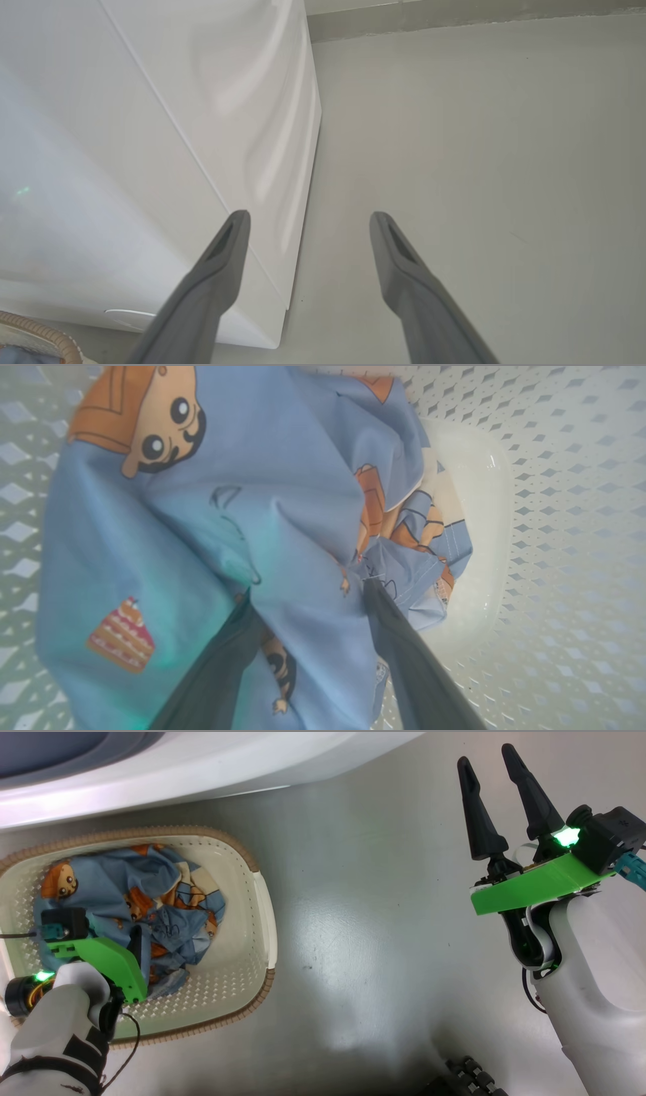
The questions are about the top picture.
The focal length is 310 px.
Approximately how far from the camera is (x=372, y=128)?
427 millimetres

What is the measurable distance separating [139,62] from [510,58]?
20.88 inches

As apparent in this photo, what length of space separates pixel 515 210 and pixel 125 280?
35.5 cm

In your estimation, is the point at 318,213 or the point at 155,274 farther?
the point at 318,213

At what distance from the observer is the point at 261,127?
0.21 metres

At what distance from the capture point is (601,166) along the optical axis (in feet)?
1.14

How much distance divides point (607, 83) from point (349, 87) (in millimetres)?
348

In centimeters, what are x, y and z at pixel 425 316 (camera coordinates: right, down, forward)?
(2.3, 3.1, 7.2)

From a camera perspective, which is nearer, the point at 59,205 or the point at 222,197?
the point at 59,205

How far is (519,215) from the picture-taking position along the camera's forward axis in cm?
32.9

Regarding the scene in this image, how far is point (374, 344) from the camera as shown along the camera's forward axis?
278 mm

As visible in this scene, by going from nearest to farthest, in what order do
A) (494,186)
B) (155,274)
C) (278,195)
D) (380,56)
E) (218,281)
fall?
1. (218,281)
2. (155,274)
3. (278,195)
4. (494,186)
5. (380,56)

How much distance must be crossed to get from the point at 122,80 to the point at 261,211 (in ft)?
0.45

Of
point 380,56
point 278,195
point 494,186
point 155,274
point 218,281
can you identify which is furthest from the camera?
point 380,56

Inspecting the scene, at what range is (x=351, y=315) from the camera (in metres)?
0.29

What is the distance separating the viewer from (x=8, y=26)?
6.0cm

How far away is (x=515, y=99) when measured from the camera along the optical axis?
0.42m

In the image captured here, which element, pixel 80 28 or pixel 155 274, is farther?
pixel 155 274

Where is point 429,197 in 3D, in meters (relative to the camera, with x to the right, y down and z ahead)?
(0.120, 0.017, 0.355)

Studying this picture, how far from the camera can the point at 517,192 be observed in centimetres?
34.4

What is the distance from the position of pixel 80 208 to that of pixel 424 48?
1.782ft

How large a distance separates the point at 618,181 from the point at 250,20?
40.5 cm

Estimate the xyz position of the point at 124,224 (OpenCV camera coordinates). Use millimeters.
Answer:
(-73, 16, 106)
